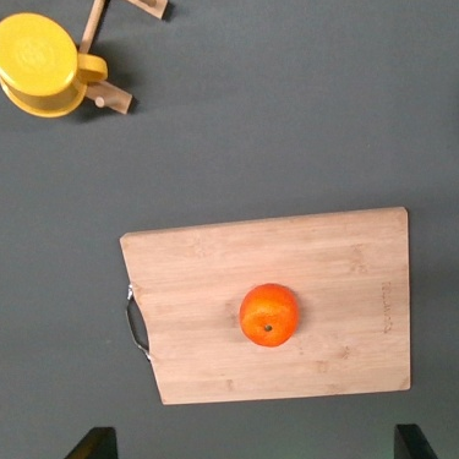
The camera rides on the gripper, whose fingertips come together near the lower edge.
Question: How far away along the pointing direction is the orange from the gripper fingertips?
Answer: The orange is 35.6 centimeters ahead.

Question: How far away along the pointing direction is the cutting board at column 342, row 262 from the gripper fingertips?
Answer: The cutting board is 38.9 centimeters ahead.

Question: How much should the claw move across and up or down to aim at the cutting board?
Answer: Adjust 7.2 centimeters right and 4.5 centimeters up.

